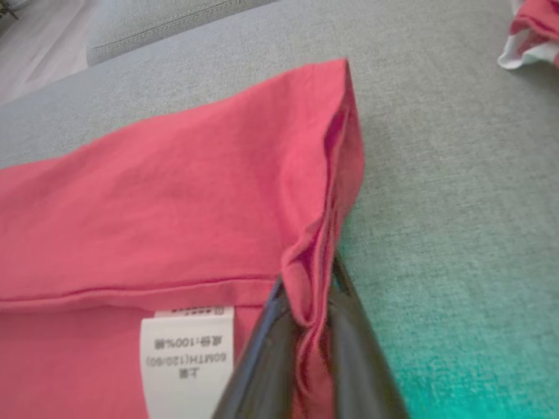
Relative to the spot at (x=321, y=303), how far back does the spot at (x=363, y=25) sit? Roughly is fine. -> 0.10m.
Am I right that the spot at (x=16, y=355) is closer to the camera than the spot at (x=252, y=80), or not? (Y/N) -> Y.
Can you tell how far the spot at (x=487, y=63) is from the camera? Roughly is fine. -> 0.13m.
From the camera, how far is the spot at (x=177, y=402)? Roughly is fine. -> 0.08m.
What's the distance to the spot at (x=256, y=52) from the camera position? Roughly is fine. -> 0.19m.
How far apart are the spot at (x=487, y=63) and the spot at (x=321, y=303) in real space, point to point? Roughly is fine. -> 0.14m.
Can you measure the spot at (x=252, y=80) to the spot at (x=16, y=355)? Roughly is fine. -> 0.16m.
